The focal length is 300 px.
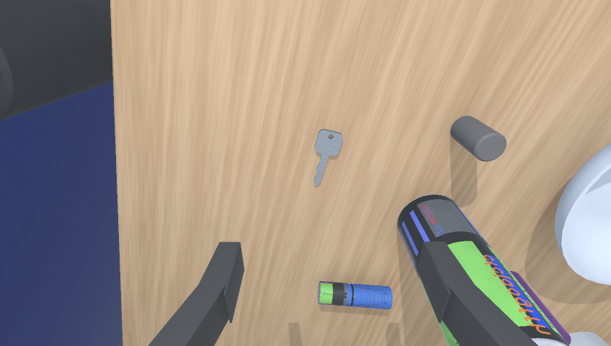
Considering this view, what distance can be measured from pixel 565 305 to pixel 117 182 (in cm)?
45.5

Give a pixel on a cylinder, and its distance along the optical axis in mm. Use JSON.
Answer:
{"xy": [478, 138], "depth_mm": 191}

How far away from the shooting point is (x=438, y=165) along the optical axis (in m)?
0.240

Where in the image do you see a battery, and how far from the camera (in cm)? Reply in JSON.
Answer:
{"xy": [354, 295], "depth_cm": 28.5}

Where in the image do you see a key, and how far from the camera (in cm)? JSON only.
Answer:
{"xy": [326, 149], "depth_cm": 23.1}

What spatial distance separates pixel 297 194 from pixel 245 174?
46 mm

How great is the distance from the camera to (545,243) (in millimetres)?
278

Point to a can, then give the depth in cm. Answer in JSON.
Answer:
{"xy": [476, 261], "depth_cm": 18.1}

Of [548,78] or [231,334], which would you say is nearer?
[548,78]

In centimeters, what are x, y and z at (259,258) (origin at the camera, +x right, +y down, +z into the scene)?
(-4.4, 8.1, 28.7)

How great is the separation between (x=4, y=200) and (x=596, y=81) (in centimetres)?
53.1

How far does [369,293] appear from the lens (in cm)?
28.7

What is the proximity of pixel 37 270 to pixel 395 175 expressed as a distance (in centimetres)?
45.4

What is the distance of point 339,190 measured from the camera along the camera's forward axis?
25.1cm

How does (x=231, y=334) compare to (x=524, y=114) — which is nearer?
(x=524, y=114)

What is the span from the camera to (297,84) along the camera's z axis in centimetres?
21.1

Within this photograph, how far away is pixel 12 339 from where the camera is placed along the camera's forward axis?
36.7 centimetres

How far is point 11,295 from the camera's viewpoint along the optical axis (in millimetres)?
349

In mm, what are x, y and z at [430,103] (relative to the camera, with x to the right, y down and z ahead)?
(90, -50, 217)

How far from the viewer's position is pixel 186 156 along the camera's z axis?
0.237 metres

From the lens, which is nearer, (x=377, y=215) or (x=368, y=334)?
(x=377, y=215)
